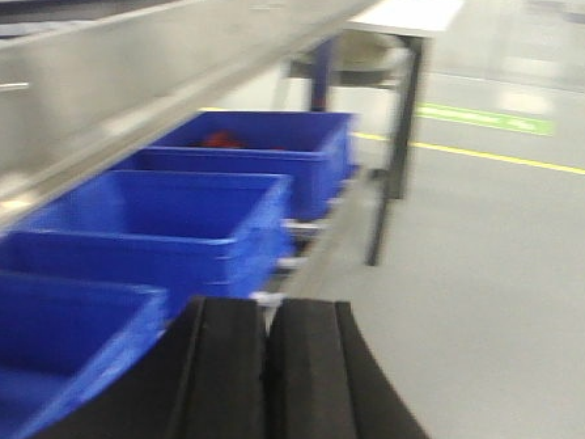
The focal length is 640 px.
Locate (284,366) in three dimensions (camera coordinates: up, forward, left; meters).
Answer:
(-0.022, 0.099, 0.001)

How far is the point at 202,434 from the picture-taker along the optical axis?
81 mm

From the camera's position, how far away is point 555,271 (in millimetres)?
2341

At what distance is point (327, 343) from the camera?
0.106m

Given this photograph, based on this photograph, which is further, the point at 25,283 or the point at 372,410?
the point at 25,283

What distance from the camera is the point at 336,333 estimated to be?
110 millimetres

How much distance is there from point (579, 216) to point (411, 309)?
3.664ft

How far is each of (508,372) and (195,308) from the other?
1.879 m

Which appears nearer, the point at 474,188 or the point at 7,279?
the point at 7,279

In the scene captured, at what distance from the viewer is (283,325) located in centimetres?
11.0

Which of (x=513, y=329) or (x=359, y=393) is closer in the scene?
(x=359, y=393)

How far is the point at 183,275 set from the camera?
0.984 m

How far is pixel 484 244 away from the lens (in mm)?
2471

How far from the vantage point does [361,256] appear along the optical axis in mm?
2300

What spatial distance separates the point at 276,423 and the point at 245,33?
0.679m

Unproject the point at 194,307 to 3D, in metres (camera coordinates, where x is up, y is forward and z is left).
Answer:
(-0.016, 0.114, 0.017)

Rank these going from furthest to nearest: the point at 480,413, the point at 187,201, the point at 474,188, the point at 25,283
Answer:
the point at 474,188 → the point at 480,413 → the point at 187,201 → the point at 25,283

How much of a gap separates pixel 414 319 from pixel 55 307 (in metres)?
1.336

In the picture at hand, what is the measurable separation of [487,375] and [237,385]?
1.864 metres

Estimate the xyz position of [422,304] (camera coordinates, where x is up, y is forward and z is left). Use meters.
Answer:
(-0.269, 2.084, -0.410)

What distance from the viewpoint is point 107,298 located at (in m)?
0.917

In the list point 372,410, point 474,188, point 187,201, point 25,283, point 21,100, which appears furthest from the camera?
point 474,188

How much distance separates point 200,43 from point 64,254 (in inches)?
19.22
